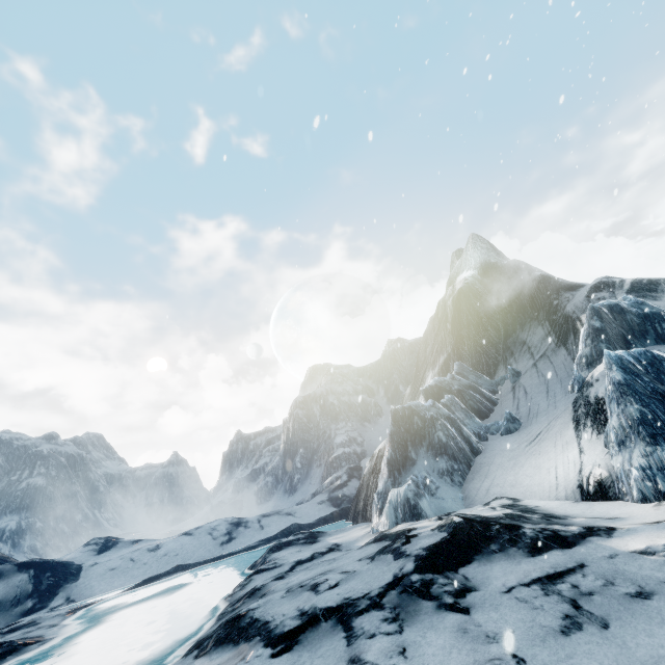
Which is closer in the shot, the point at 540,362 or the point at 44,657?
the point at 44,657

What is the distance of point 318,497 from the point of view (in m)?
43.3

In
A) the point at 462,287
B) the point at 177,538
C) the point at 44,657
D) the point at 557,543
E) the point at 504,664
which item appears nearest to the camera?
the point at 504,664

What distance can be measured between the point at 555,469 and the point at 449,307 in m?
31.5

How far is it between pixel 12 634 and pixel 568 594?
28.6 m

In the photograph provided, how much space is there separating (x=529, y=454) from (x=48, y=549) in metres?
77.4

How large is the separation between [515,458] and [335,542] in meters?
12.0

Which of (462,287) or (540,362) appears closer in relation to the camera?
(540,362)

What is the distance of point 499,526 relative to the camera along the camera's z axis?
10344 millimetres

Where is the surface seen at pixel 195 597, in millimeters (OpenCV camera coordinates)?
(-7647, 14858, 18609)

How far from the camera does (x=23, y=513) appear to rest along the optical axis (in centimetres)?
6038

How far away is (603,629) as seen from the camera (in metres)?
5.66

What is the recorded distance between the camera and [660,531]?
27.0 ft

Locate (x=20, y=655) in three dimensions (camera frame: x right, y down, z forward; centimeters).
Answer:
(-1429, 1477, 1522)

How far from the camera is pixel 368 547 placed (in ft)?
46.0

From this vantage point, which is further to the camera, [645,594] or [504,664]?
[645,594]

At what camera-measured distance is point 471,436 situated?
23844mm

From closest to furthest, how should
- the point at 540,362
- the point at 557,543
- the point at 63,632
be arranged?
1. the point at 557,543
2. the point at 63,632
3. the point at 540,362

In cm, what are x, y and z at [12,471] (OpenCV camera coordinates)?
(-6582, 2858, 6850)

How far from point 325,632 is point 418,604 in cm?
227

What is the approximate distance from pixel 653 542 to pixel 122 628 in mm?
22062

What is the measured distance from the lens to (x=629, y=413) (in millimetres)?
14508

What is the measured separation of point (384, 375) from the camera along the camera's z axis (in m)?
79.1
